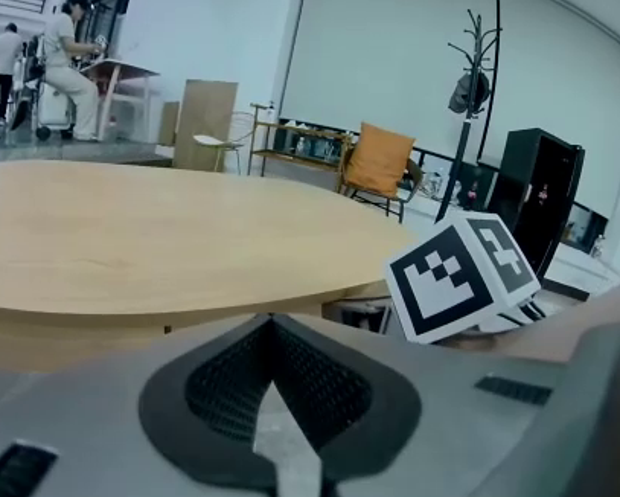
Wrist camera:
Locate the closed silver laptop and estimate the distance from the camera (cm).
I'd need a view that shows the closed silver laptop, and this one doesn't.
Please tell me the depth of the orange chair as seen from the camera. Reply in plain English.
In this image, the depth of the orange chair is roughly 149.4 centimetres.
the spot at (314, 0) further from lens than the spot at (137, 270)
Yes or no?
yes
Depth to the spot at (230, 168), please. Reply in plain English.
The spot at (230, 168) has a depth from the camera of 196.5 centimetres.
